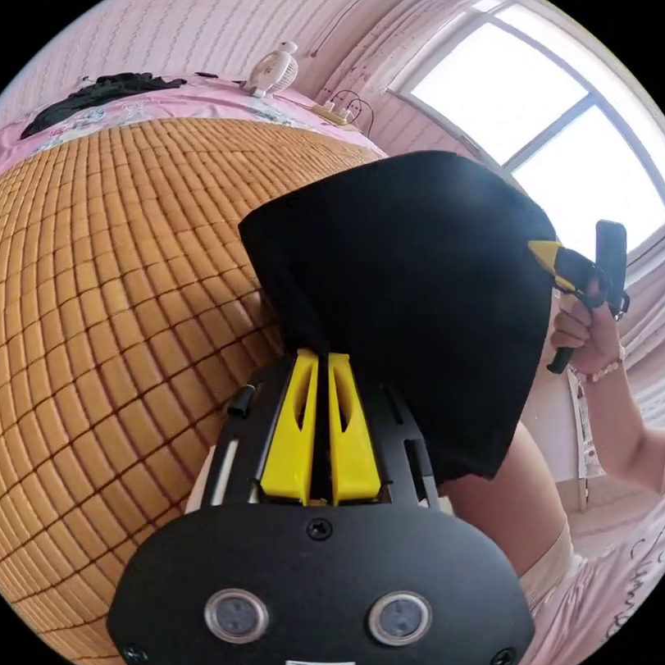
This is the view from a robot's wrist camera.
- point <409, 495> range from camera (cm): 5.5
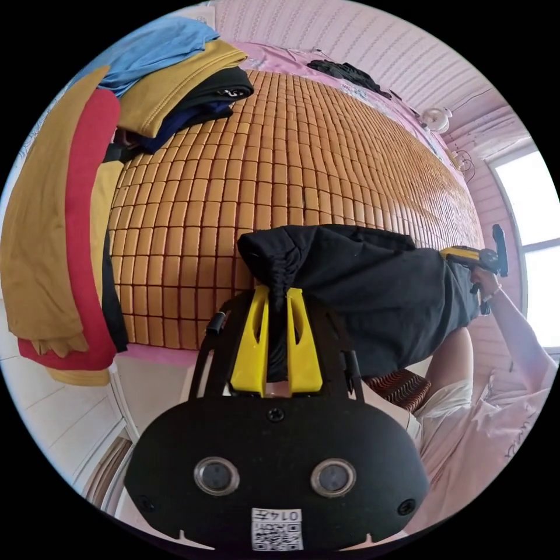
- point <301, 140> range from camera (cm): 28.4
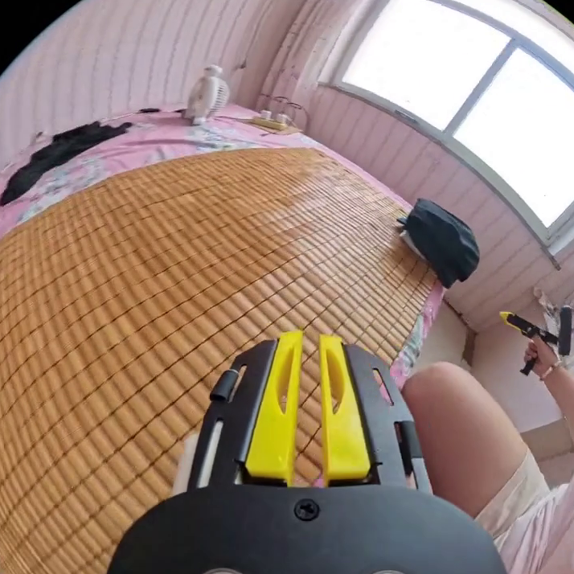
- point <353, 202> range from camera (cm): 87.8
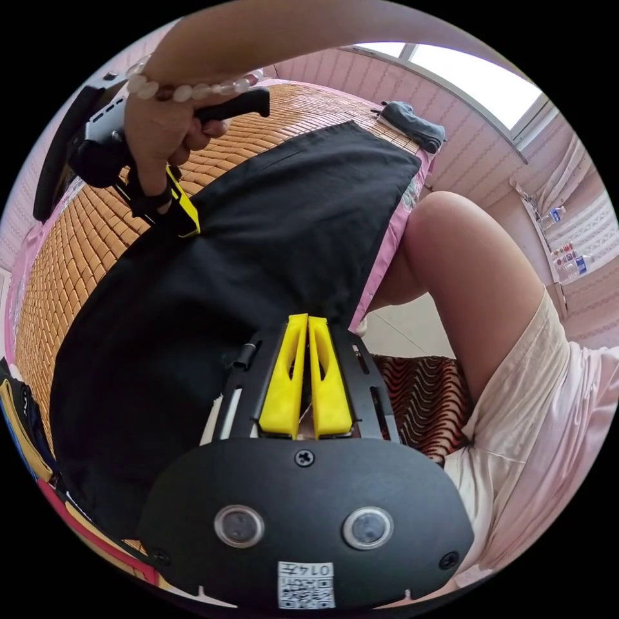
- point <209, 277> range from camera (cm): 18.2
